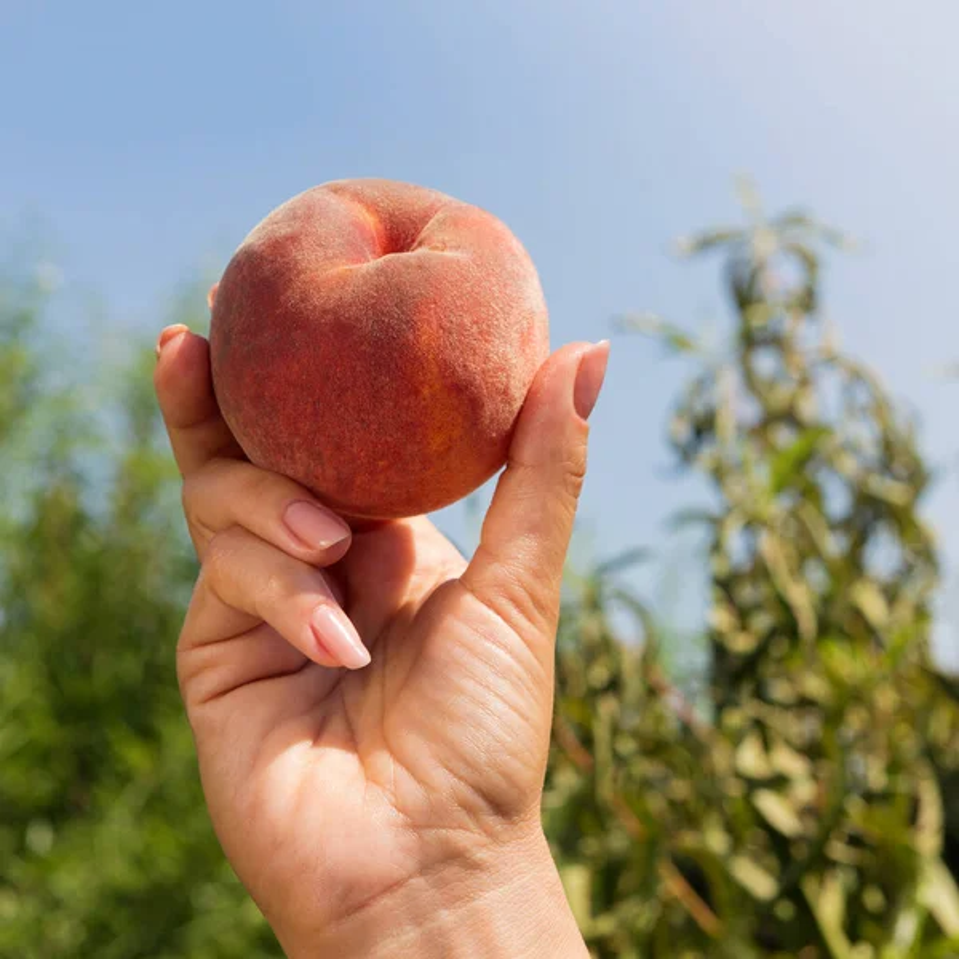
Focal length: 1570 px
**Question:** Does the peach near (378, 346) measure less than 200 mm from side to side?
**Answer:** Yes.

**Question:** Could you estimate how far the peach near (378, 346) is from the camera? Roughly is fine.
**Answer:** 317 mm.

